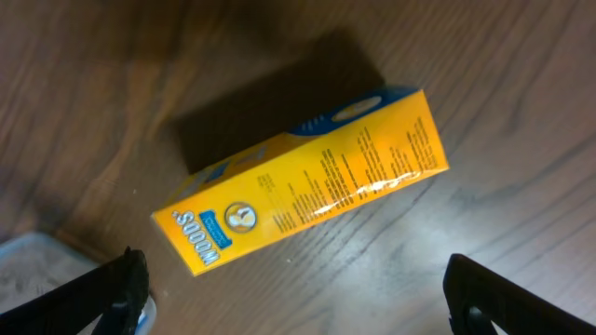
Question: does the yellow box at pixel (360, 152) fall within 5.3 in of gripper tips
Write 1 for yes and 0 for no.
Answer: 1

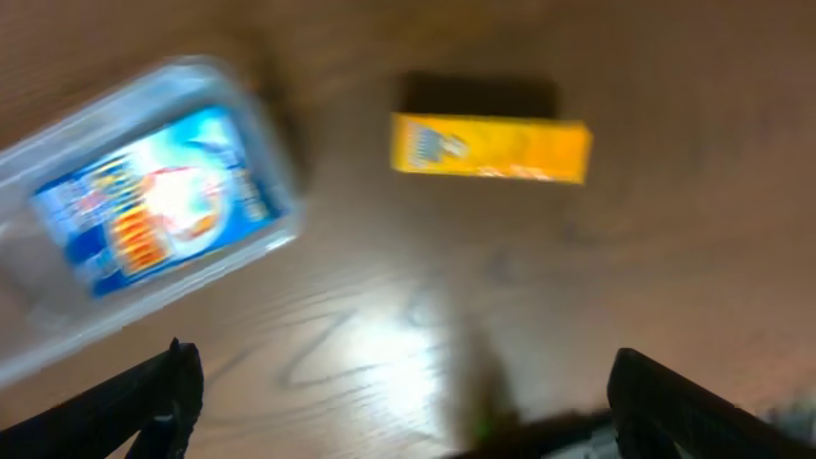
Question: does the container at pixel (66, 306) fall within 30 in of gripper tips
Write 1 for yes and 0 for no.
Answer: 1

